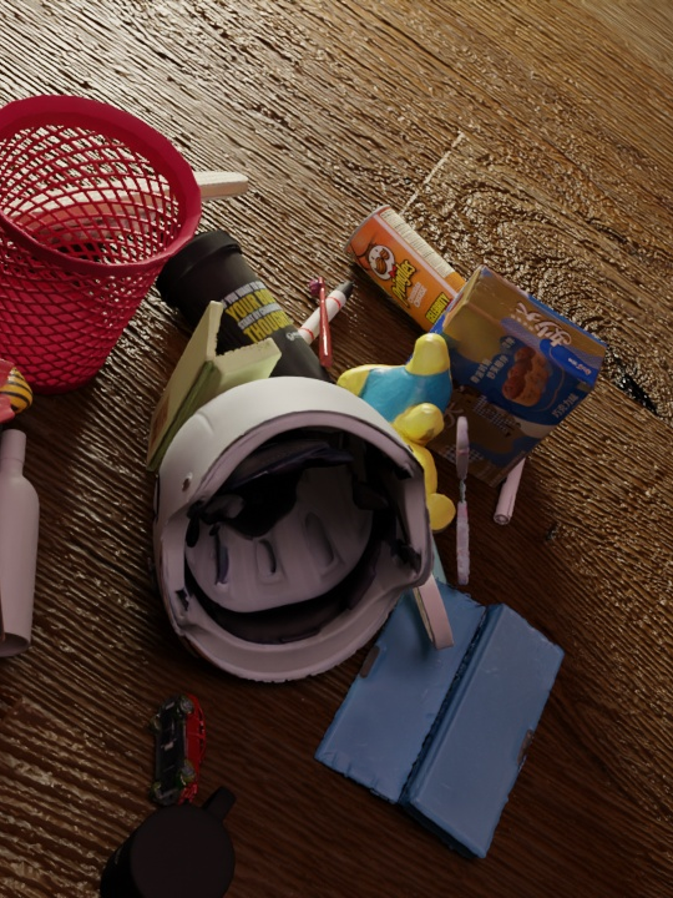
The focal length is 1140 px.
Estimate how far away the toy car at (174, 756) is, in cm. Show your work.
Edges: (181, 694), (176, 804)
Actual span across the view ≈ 8.9 cm
Span in pixels = √((181 − 176)² + (804 − 694)²) = 110 px
Distance = focal length × actual span ÷ span in pixels = 1140 × 8.9 ÷ 110 = 92.2 cm
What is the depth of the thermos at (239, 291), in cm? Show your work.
Edges: (213, 229), (320, 379)
Actual span across the view ≈ 18.7 cm
Span in pixels = √((320 − 213)² + (379 − 229)²) = 184 px
Distance = focal length × actual span ÷ span in pixels = 1140 × 18.7 ÷ 184 = 115.9 cm
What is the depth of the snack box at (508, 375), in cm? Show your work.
Edges: (552, 308), (449, 463)
Actual span across the view ≈ 19.2 cm
Span in pixels = √((552 − 449)² + (463 − 308)²) = 186 px
Distance = focal length × actual span ÷ span in pixels = 1140 × 19.2 ÷ 186 = 117.7 cm
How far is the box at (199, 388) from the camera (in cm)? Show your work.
Edges: (219, 301), (151, 471)
Actual span across the view ≈ 16.3 cm
Span in pixels = √((219 − 151)² + (471 − 301)²) = 183 px
Distance = focal length × actual span ÷ span in pixels = 1140 × 16.3 ÷ 183 = 101.5 cm
